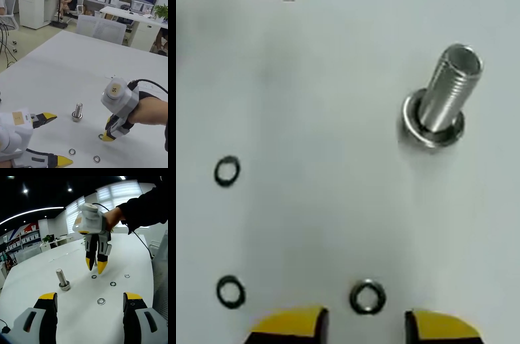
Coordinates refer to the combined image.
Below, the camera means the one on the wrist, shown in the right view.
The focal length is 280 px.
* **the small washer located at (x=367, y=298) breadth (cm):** 1.9
